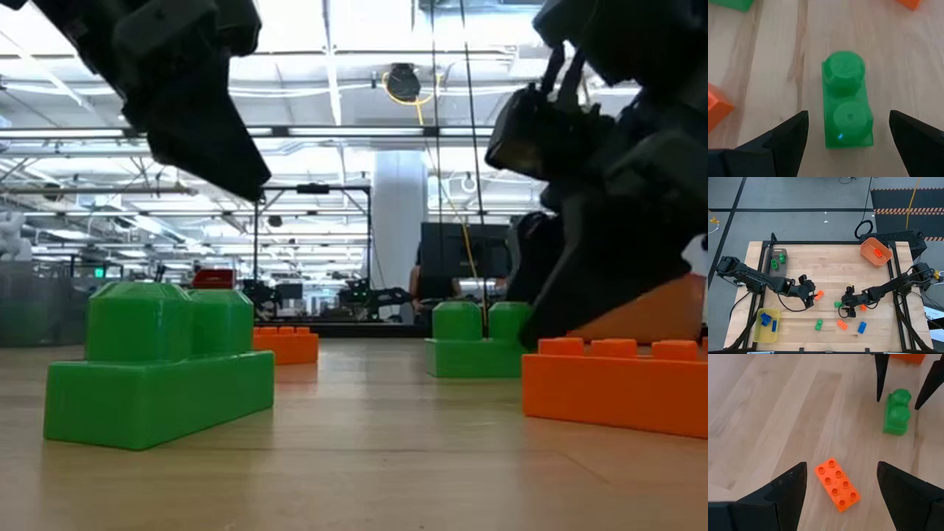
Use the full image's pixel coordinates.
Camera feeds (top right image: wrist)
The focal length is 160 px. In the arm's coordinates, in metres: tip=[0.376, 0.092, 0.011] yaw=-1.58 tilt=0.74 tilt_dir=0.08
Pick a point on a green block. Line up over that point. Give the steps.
Green block: at (846, 103)
Going straight down, the gripper lands at: (848, 117)
Gap right in the image ~ -0.001 m
Gap up in the image ~ 0.003 m
Image right, in the arm's axes = (cos(yaw), sin(yaw)) = (cos(-1.58), sin(-1.58)) = (-0.009, -1.000)
Image up, in the arm's axes = (-sin(yaw), cos(yaw)) = (1.000, -0.009)
Move = gap right * image right + gap up * image up = -0.001 * (-0.009, -1.000) + 0.003 * (1.000, -0.009) = (0.003, 0.001) m
Target = tip + move = (0.376, 0.092) + (0.003, 0.001) = (0.379, 0.093) m
Length of the move = sqrt(0.003**2 + 0.001**2) = 0.003 m
Lined up to begin with (within 0.02 m)? 0.003 < 0.02, so yes
